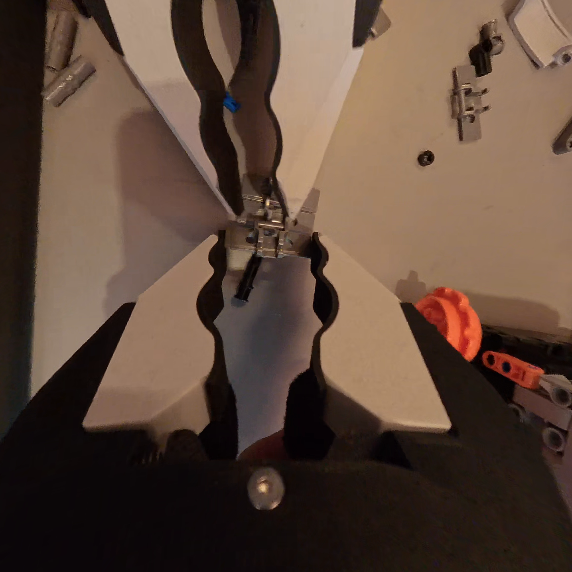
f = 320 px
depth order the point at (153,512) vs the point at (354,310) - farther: the point at (354,310)
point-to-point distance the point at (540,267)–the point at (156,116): 22 centimetres
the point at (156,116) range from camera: 14 centimetres
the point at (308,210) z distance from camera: 16 centimetres
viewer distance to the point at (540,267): 19 centimetres
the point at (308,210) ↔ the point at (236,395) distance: 10 centimetres
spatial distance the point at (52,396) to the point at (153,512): 4 centimetres
